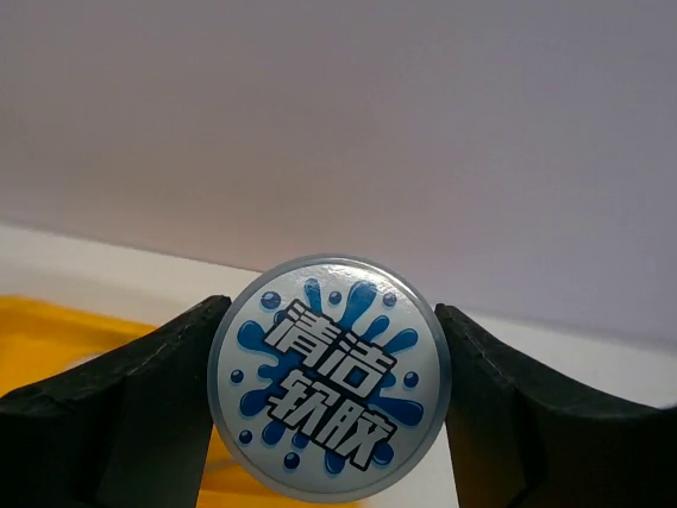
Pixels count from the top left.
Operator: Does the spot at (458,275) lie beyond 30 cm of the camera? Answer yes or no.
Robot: Yes
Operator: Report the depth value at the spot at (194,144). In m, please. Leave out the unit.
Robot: 0.322
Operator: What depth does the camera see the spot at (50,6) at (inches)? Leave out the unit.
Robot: 9.1
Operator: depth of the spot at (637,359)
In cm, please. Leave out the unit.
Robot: 66.0
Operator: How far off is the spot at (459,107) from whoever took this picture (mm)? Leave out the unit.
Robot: 289
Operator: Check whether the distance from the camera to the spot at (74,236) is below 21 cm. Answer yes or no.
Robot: No
